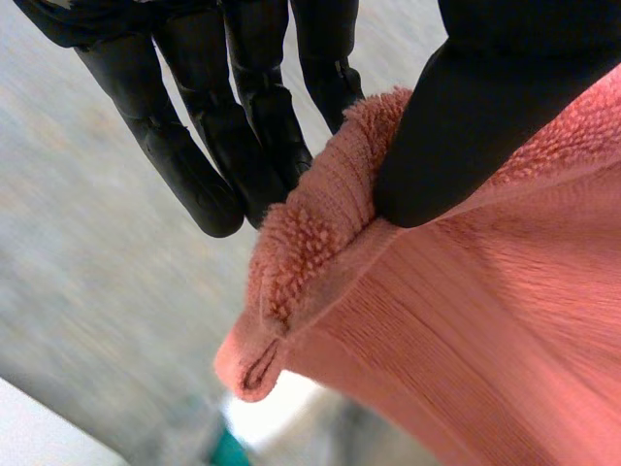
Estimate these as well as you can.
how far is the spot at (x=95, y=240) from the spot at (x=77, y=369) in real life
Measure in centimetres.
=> 18.8 centimetres
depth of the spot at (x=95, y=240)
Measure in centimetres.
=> 50.9 centimetres
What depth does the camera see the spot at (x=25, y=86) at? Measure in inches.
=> 18.0 inches
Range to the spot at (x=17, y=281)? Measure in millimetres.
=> 492 millimetres
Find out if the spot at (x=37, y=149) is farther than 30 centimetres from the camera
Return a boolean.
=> True
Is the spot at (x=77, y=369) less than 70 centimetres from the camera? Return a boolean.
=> True
